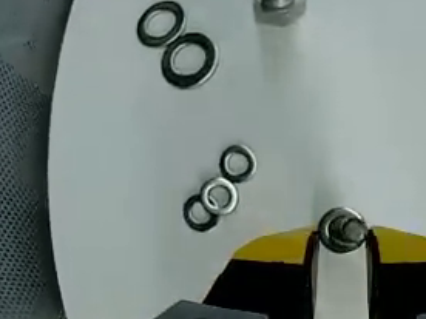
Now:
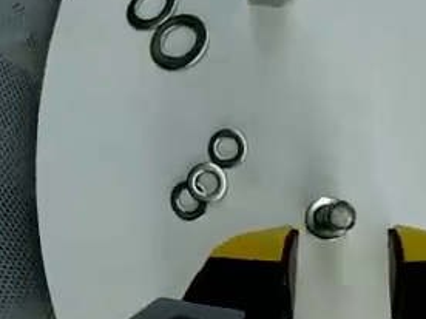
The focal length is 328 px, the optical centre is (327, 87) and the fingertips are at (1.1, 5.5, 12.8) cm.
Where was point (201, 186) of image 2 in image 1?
[213, 200]
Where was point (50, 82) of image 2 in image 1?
[59, 95]
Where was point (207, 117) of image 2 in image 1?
[217, 134]
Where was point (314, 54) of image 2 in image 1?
[319, 73]
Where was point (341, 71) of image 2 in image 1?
[346, 89]
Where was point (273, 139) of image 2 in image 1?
[282, 155]
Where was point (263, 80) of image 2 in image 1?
[270, 98]
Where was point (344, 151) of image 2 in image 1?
[347, 165]
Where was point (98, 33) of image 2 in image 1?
[108, 50]
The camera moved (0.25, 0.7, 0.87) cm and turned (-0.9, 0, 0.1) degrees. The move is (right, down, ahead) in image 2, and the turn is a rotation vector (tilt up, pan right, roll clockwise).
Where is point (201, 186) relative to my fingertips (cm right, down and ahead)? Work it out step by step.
Match in image 1: (213, 200)
Lens distortion: noticeable, but triangulation still works here
Without the rotation = (213, 200) rotated by (0.9, 0, -0.1) degrees = (214, 194)
Shift in x = 214 - 201 = 13 px
Pixels from centre = 214 - 327 = -113 px
Depth = (focal length × move right - pixels from centre × move ahead) / shift = (328 × 0.25 - (-113) × 0.87) / 13 = (82 - (-98.31)) / 13 = 180.31 / 13 = 13.9 cm
Right of the camera ≈ -5.8 cm
Down from the camera ≈ 4.6 cm
From the fingertips = (right, down, depth) - fingertips = (-5.8, 4.6, 13.9) - (1.1, 5.5, 12.8) = (-6.9, -0.9, 1.1) cm
Between the fingers? no
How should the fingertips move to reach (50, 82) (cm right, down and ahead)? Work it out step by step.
Match in image 1: (59, 95)
Lens distortion: too large to triangulate
Depth by eye ≈ 15.5 cm
Right of the camera ≈ -18.0 cm
Down from the camera ≈ -0.3 cm
From the fingertips = (right, down, depth) - fingertips = (-18.0, -0.3, 15.5) - (1.1, 5.5, 12.8) = (-19.1, -5.8, 2.7) cm
Between the fingers? no
